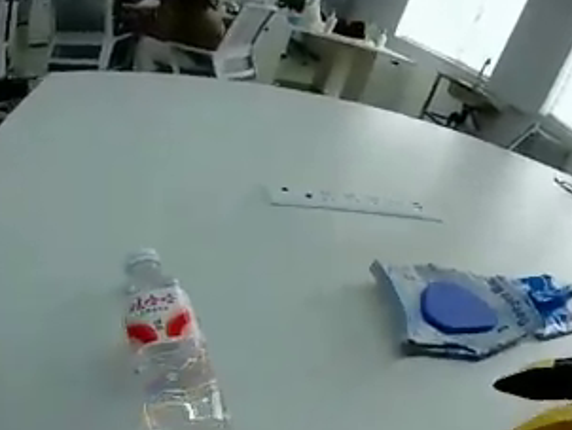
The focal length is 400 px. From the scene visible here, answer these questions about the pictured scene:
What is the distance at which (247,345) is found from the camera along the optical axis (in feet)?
1.04

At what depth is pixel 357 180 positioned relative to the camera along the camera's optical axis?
0.65 meters

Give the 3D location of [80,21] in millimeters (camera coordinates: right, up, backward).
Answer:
(-1296, 1270, -2055)

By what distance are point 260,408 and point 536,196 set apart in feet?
3.43

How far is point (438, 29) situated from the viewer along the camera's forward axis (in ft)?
12.28

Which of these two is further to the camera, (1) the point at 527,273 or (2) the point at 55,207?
(1) the point at 527,273

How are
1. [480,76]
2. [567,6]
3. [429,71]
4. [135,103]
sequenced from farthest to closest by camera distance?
[429,71]
[480,76]
[567,6]
[135,103]

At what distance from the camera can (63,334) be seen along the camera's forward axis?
0.28 m

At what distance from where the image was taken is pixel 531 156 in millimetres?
2189

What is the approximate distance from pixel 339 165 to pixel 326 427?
0.49m

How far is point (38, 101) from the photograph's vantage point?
68.1cm

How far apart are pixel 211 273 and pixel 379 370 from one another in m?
0.18

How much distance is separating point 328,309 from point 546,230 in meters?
0.68

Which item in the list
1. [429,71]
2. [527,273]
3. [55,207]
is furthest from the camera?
[429,71]

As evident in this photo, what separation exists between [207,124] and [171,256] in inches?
15.02

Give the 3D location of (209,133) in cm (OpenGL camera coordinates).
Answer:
(-13.2, 14.2, -66.9)

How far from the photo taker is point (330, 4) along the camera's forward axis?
5816 mm

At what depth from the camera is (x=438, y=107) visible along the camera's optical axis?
10.752ft

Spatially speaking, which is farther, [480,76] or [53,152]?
[480,76]

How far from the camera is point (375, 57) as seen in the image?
10.794 feet

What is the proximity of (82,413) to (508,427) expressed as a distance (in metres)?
0.37

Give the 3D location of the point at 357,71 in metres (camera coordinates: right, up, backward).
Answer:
(0.617, 1.384, -3.578)

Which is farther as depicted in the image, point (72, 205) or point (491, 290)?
point (491, 290)
